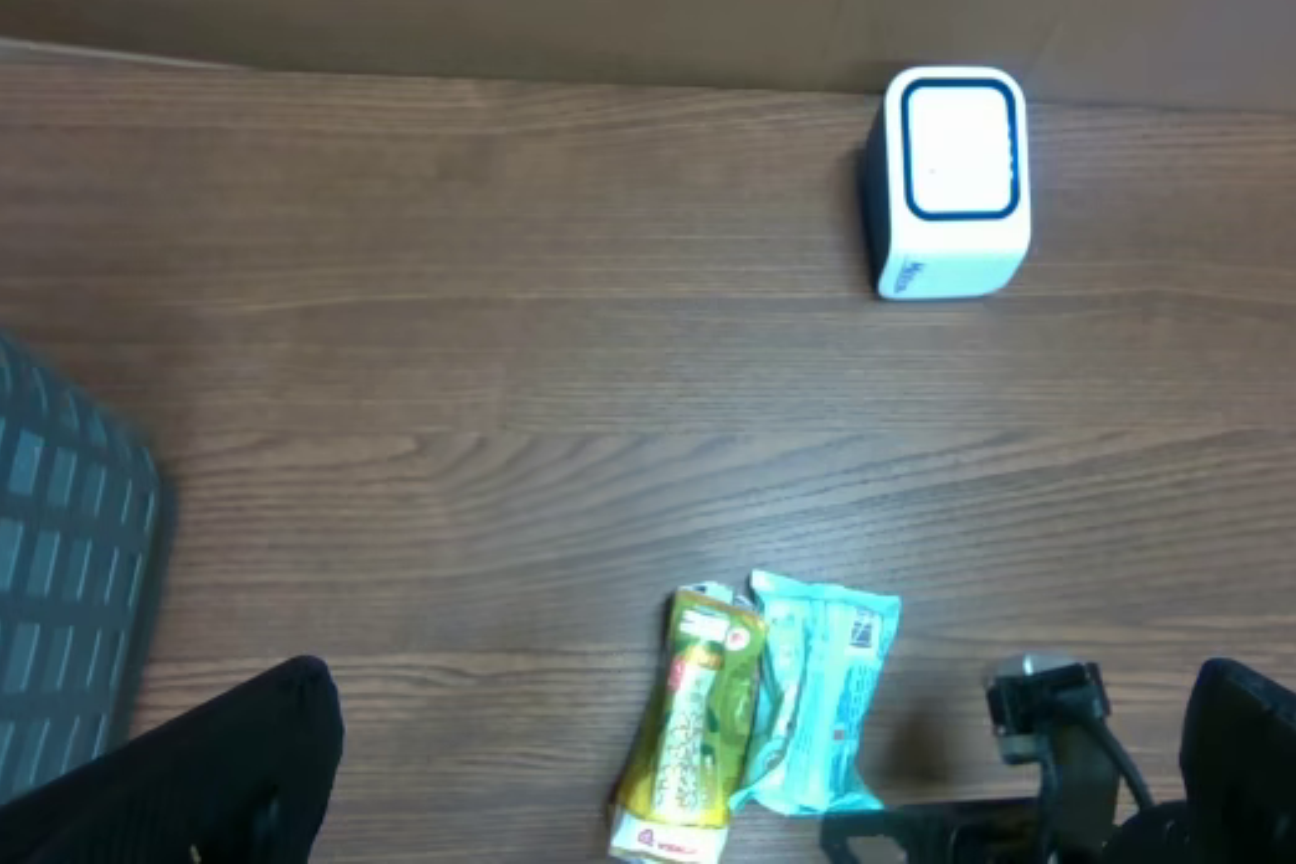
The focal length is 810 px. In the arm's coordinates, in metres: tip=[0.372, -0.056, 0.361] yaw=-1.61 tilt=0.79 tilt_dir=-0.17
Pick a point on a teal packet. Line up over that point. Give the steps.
Teal packet: pixel (830, 624)
Spot straight below the gripper: (654, 694)
Offset right in the picture: about 0.094 m
Offset up in the picture: about 0.039 m
Picture right, in the arm's axes = (cos(yaw), sin(yaw)) = (cos(-1.61), sin(-1.61)) = (-0.039, -0.999)
Picture up, in the arm's axes = (-sin(yaw), cos(yaw)) = (0.999, -0.039)
Move = offset right * picture right + offset up * picture up = 0.094 * (-0.039, -0.999) + 0.039 * (0.999, -0.039) = (0.035, -0.095) m
New position = tip + move = (0.372, -0.056) + (0.035, -0.095) = (0.407, -0.151) m
Distance to move = sqrt(0.035^2 + (-0.095)^2) = 0.101 m
Lined up to begin with (within 0.02 m)? 0.101 >= 0.02, so no
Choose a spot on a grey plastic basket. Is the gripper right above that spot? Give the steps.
Grey plastic basket: pixel (58, 490)
Spot straight below the gripper: (654, 694)
Offset right in the picture: about -0.252 m
Offset up in the picture: about 0.076 m
Picture right, in the arm's axes = (cos(yaw), sin(yaw)) = (cos(-1.61), sin(-1.61)) = (-0.039, -0.999)
Picture up, in the arm's axes = (-sin(yaw), cos(yaw)) = (0.999, -0.039)
Move = offset right * picture right + offset up * picture up = -0.252 * (-0.039, -0.999) + 0.076 * (0.999, -0.039) = (0.086, 0.249) m
New position = tip + move = (0.372, -0.056) + (0.086, 0.249) = (0.458, 0.193) m
Distance to move = sqrt(0.086^2 + 0.249^2) = 0.263 m
Lined up (within 0.02 m)? 0.263 >= 0.02, so no
